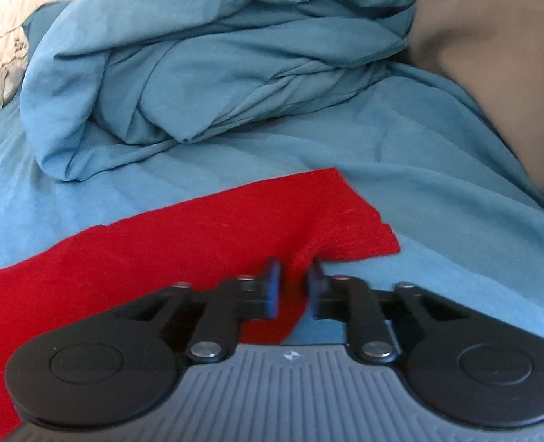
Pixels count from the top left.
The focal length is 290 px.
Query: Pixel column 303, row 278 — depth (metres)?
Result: approx. 0.123 metres
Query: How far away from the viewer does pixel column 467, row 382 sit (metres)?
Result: approx. 0.042 metres
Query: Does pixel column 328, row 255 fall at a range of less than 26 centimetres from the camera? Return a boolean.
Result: true
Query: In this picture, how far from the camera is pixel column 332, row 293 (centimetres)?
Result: approx. 9.4 centimetres
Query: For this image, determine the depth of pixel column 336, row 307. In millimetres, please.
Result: approx. 92 millimetres
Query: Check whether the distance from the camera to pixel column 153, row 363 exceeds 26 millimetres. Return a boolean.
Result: true
